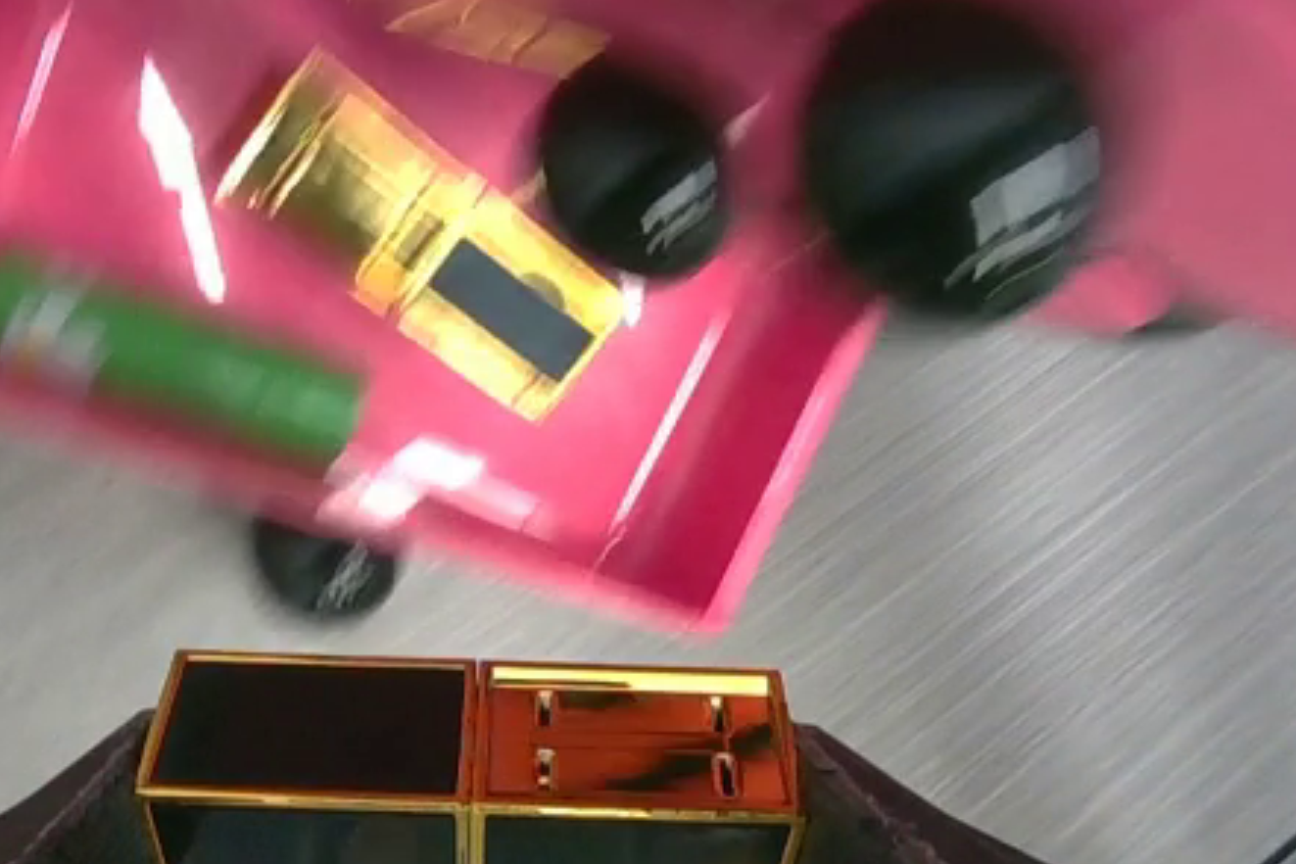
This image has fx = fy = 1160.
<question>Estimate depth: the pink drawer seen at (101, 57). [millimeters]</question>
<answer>Around 198mm.</answer>
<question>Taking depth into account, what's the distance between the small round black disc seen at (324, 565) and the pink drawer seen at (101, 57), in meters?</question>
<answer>approx 0.096m</answer>
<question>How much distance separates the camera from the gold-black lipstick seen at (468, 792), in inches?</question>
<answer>4.9in, roughly.</answer>
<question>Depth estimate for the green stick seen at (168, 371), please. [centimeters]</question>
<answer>Somewhere near 20.0cm.</answer>
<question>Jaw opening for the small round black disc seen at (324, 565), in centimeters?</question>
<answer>The small round black disc seen at (324, 565): about 1.5cm.</answer>
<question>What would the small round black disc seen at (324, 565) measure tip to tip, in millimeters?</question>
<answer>Roughly 26mm.</answer>
